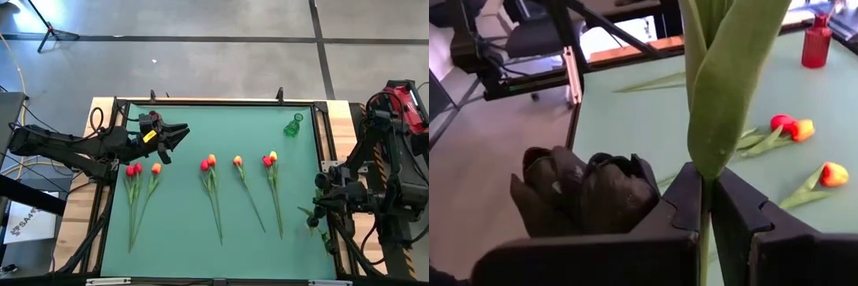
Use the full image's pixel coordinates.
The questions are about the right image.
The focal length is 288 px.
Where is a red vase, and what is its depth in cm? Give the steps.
Pixel: (817, 43)
Opposite edges: (813, 68), (822, 13)
Size in pixels = √((822 - 813)² + (68 - 13)²) = 56 px
Real size ≈ 13.0 cm
Distance from the camera = focal length × real size / size in pixels = 288 × 13.0 / 56 = 66.9 cm
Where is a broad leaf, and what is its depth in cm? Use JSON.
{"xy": [730, 82], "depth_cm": 8.1}
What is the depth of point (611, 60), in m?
0.862
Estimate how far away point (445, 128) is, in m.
2.300
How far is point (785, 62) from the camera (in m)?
0.761
